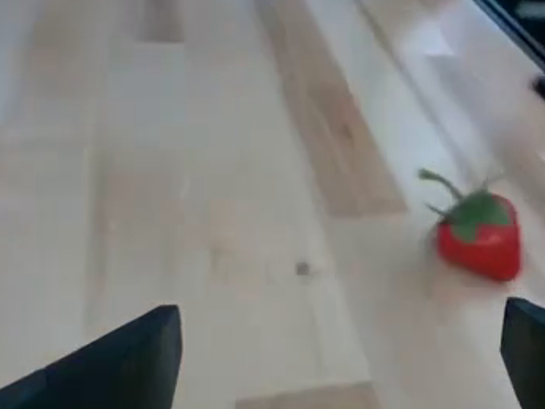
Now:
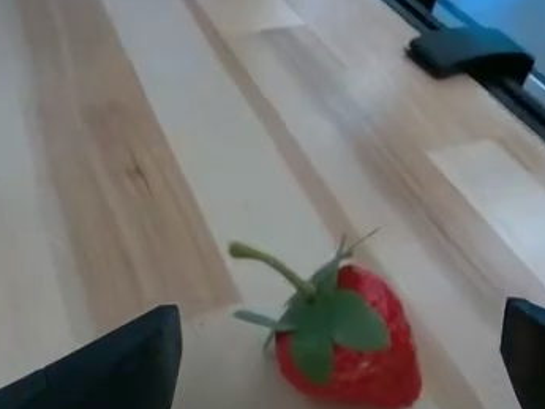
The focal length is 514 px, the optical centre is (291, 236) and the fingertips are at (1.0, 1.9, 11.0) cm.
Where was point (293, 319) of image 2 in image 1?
[454, 213]
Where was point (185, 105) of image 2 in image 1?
[374, 96]
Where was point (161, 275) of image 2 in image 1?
[365, 189]
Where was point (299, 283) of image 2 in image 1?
[460, 197]
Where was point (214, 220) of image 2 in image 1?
[395, 166]
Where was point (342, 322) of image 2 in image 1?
[486, 215]
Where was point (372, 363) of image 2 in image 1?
[500, 237]
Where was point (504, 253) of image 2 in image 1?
out of view
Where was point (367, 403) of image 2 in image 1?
[487, 270]
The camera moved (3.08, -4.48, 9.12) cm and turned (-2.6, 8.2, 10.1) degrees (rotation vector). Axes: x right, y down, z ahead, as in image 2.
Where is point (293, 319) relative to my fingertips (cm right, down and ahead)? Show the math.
In image 1: (454, 213)
Lens distortion: small
With the camera's turn undone = (454, 213) rotated by (2.6, -8.2, -10.1) degrees = (369, 170)
Parallax in y = 170 - 319 = -149 px
Pixels from centre = 170 - 236 = -66 px
Depth = (focal length · move down - pixels from centre · move ahead) / parallax = (514 · (-4.48) - (-66) · 9.12) / (-149) = (-2302.72 - (-601.92)) / (-149) = -1700.8 / (-149) = 11.4 cm
Right of the camera = (x - centre x) · depth / focal length = (293 - 291) · 11.4 / 514 = 0.0 cm
Down from the camera = (y - centre y) · depth / focal length = (319 - 236) · 11.4 / 514 = 1.8 cm
Offset = (right, down, depth) - fingertips = (0.0, 1.8, 11.4) - (1.0, 1.9, 11.0) = (-1.0, -0.1, 0.4) cm
Would the fingertips close on that exact spot? yes
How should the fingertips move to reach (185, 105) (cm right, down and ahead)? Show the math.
In image 1: (374, 96)
Lens distortion: small
With the camera's turn undone = (374, 96) rotated by (2.6, -8.2, -10.1) degrees = (273, 66)
Parallax in x = 273 - 185 = 88 px
Pixels from centre = 273 - 291 = -18 px
Depth = (focal length · move right - pixels from centre · move ahead) / parallax = (514 · 3.08 - (-18) · 9.12) / 88 = (1583.12 - (-164.16)) / 88 = 1747.28 / 88 = 19.9 cm
Right of the camera = (x - centre x) · depth / focal length = (185 - 291) · 19.9 / 514 = -4.1 cm
Down from the camera = (y - centre y) · depth / focal length = (105 - 236) · 19.9 / 514 = -5.1 cm
Offset = (right, down, depth) - fingertips = (-4.1, -5.1, 19.9) - (1.0, 1.9, 11.0) = (-5.1, -7.0, 8.9) cm
Would the fingertips close on that exact spot? no
